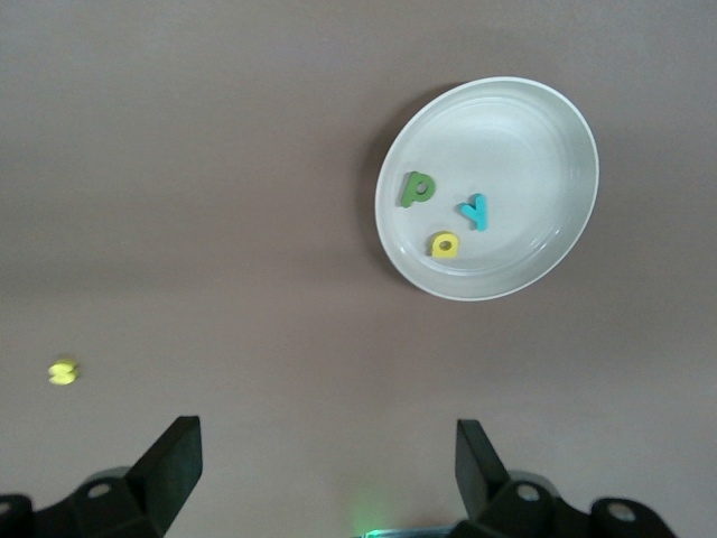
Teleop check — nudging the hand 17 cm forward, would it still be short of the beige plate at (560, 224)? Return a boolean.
True
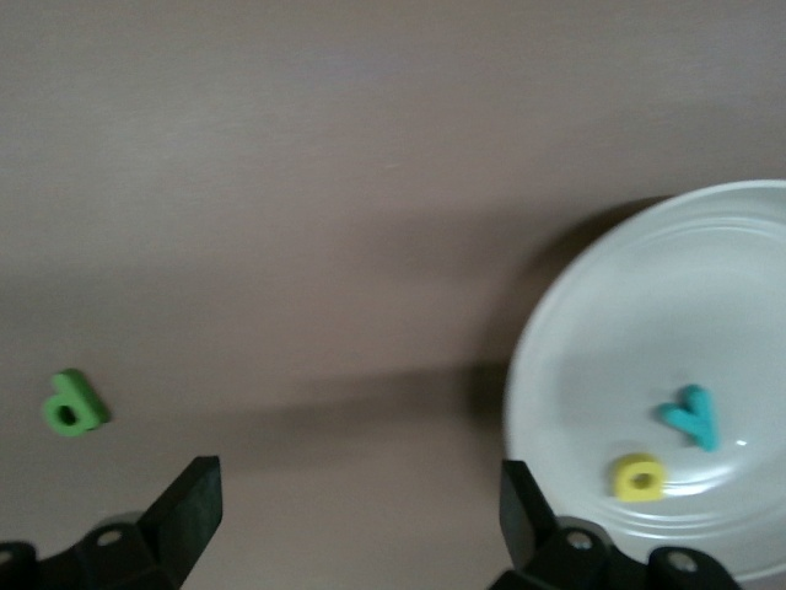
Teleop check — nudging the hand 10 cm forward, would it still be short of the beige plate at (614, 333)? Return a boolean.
False
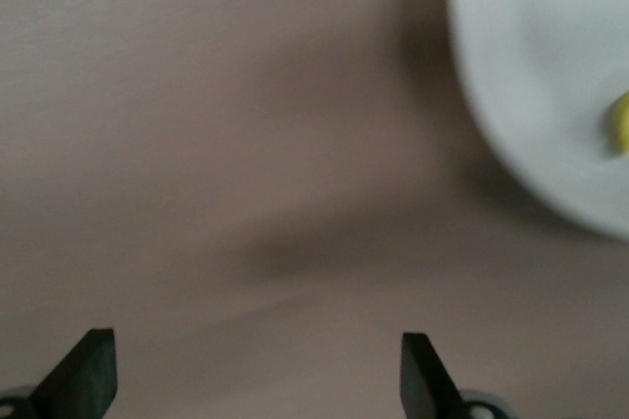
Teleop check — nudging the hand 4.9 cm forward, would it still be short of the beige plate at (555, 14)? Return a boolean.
False
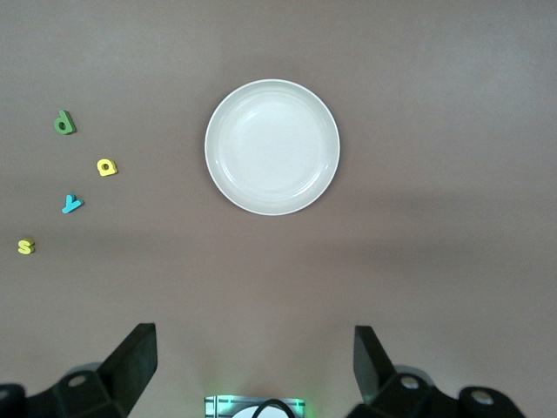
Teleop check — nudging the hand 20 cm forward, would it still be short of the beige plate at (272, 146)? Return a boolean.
True
